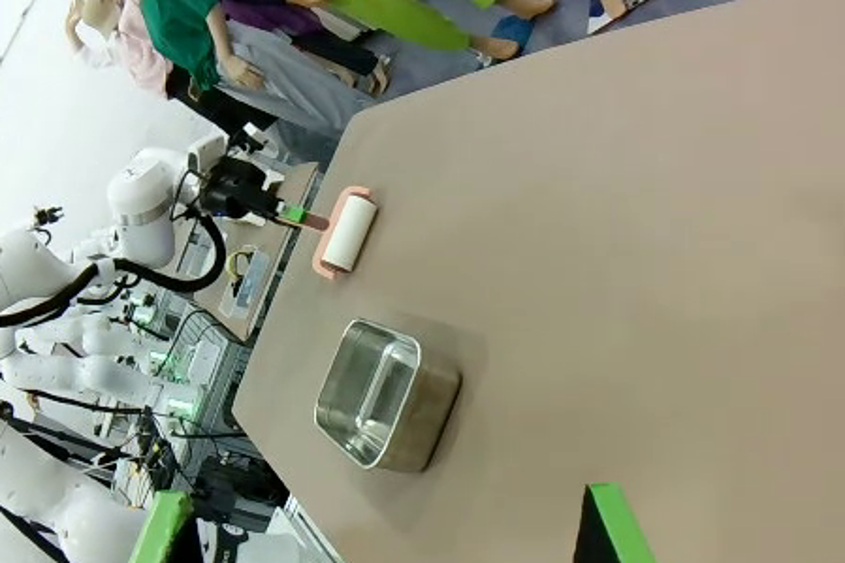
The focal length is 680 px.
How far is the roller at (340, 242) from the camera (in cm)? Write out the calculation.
Actual size ≈ 13.5 cm
Endpoints: (326, 277), (364, 189)
Apparent size = √((364 - 326)² + (277 - 189)²) = 96 px
Depth = focal length × actual size / apparent size = 680 × 13.5 / 96 = 95.6 cm
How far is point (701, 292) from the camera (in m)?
0.42
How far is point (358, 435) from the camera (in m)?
0.72
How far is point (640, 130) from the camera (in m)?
0.53
